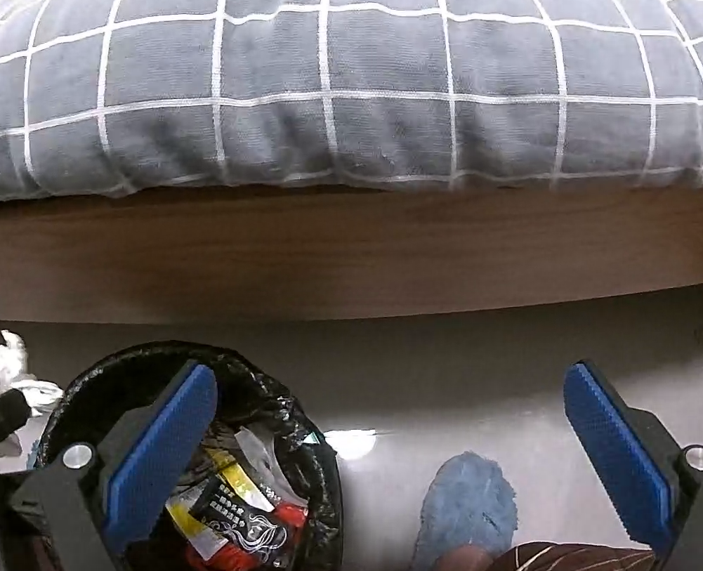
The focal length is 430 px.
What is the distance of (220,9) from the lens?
0.459 ft

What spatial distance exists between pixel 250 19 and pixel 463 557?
20.98 inches

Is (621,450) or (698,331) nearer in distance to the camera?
(621,450)

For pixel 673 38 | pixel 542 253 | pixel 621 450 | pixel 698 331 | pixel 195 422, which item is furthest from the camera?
pixel 698 331

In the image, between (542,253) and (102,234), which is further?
(542,253)

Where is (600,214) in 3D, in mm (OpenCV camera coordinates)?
(155, -42, 237)

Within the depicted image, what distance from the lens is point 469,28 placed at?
0.470 ft

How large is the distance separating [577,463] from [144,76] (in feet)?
2.11

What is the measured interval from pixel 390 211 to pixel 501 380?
0.43 m

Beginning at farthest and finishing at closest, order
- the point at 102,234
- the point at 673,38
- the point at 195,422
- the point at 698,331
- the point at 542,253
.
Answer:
the point at 698,331, the point at 542,253, the point at 102,234, the point at 673,38, the point at 195,422

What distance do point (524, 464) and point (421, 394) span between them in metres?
0.18

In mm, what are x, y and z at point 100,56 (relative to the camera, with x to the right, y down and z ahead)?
(-104, -88, 135)

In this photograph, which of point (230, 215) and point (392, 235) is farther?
point (392, 235)

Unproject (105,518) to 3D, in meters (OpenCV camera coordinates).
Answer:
(-0.044, 0.041, 0.059)

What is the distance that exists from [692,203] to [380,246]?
0.22 metres

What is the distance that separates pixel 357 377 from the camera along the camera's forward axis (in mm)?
585

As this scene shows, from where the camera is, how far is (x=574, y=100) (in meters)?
0.15

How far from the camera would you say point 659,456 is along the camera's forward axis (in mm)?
63

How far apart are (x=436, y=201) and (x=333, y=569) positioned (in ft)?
0.84

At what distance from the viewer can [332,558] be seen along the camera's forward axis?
0.869ft

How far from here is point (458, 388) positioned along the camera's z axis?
0.57 meters

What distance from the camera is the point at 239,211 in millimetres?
219

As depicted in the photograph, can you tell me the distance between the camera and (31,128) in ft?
0.47
